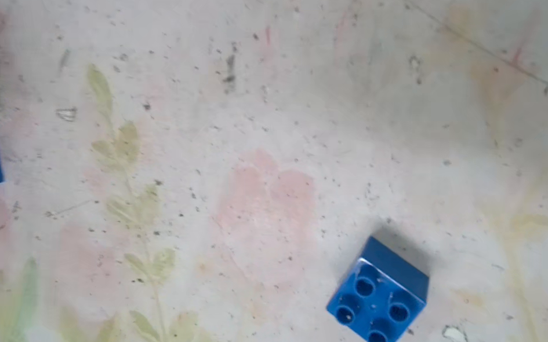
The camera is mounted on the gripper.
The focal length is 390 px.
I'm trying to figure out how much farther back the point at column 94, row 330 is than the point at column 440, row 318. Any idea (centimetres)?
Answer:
10.7
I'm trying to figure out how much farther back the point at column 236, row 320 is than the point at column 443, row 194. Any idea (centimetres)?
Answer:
6.4
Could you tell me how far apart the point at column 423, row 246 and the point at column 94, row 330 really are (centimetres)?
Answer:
22.6
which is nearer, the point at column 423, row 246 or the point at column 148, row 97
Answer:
point at column 423, row 246
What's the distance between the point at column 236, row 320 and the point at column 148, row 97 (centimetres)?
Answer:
12.0
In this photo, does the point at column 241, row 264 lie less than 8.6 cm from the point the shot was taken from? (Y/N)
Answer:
N
